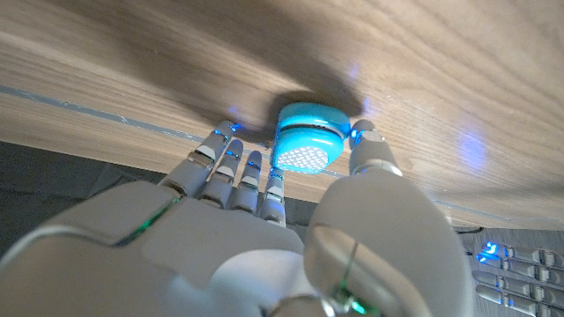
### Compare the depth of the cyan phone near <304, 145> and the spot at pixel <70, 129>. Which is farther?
The spot at pixel <70, 129>

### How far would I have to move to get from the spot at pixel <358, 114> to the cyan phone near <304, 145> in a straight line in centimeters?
6 cm

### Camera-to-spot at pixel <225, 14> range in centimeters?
9 cm

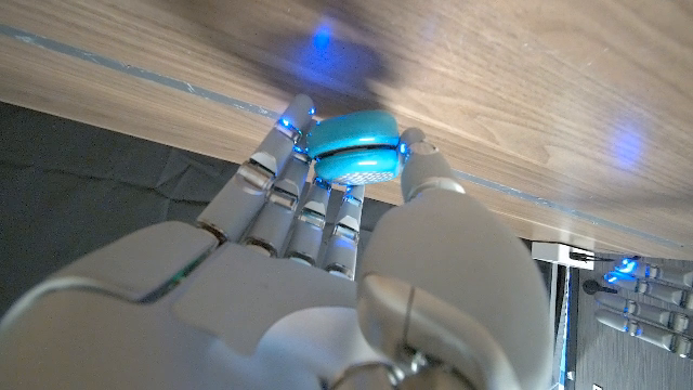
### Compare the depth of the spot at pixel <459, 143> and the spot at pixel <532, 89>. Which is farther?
The spot at pixel <459, 143>

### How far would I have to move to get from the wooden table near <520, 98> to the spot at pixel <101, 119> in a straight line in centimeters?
51 cm

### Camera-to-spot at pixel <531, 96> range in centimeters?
14 cm

